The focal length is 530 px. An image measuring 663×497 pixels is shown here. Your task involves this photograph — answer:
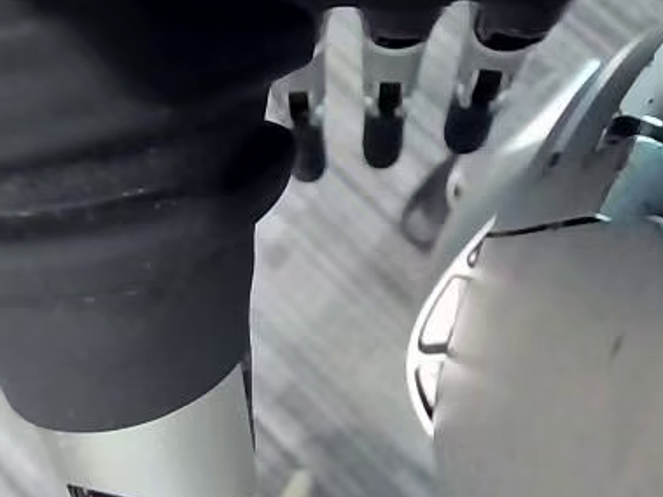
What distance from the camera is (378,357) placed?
2.007 feet

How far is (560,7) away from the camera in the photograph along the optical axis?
9.9 centimetres

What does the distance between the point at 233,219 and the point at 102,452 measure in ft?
0.16

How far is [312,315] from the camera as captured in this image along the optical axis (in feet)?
2.05

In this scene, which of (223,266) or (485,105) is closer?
(223,266)

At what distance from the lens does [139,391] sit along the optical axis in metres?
0.07

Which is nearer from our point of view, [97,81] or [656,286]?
[97,81]

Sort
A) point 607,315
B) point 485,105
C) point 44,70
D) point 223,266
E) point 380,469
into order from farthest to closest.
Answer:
point 380,469, point 485,105, point 607,315, point 223,266, point 44,70

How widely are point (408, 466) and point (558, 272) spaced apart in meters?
0.56

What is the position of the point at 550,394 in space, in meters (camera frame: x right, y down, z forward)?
(0.039, 0.026, 0.095)

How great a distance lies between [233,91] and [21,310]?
29mm

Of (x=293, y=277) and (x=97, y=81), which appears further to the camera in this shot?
(x=293, y=277)

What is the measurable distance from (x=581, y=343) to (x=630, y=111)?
0.06 metres

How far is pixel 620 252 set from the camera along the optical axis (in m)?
0.09

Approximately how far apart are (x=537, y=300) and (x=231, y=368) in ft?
0.21

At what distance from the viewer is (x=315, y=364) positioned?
0.63 metres

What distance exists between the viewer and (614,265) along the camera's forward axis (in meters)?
0.09

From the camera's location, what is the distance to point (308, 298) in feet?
2.05

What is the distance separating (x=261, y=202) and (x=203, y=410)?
4.0 cm

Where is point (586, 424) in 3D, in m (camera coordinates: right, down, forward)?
(0.042, 0.029, 0.086)

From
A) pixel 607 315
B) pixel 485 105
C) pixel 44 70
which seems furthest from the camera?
pixel 485 105

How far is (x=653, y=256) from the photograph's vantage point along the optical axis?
0.262 feet

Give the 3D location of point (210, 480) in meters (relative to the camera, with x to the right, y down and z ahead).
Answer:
(-0.021, 0.041, 0.098)
